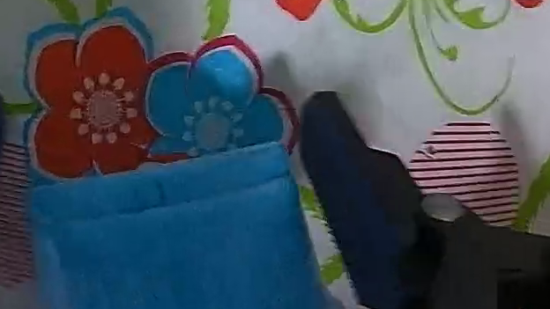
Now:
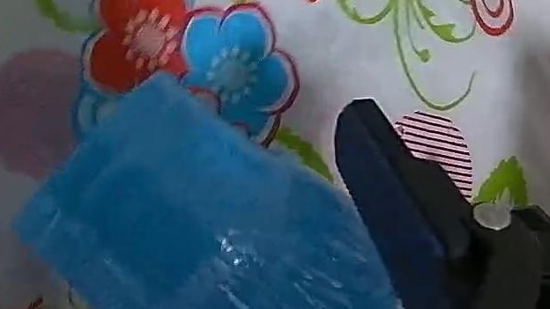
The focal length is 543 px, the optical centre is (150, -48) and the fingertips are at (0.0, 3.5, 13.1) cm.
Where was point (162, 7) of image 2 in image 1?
[114, 66]
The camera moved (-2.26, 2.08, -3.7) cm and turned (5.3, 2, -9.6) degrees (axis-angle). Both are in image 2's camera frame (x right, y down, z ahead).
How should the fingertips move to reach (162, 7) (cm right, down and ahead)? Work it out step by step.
Same point in image 1: (114, 66)
Lens distortion: small
With the camera's turn undone = (114, 66) rotated by (-5.3, -2, 9.6) degrees = (71, 110)
Shift in y = 110 − 7 = 103 px
Pixels from centre = 110 − (-48) = 158 px
Depth = (focal length × move down − pixels from centre × move ahead) ÷ shift = (543 × 2.08 − 158 × (-3.7)) ÷ 103 = (1129.44 − (-584.6)) ÷ 103 = 1714.04 ÷ 103 = 16.6 cm
Right of the camera = (x − centre x) × depth ÷ focal length = (162 − 150) × 16.6 ÷ 543 = 0.4 cm
Down from the camera = (y − centre y) × depth ÷ focal length = (7 − (-48)) × 16.6 ÷ 543 = 1.7 cm
From the fingertips = (right, down, depth) − fingertips = (0.4, 1.7, 16.6) − (0.0, 3.5, 13.1) = (0.4, -1.8, 3.5) cm
Between the fingers? no
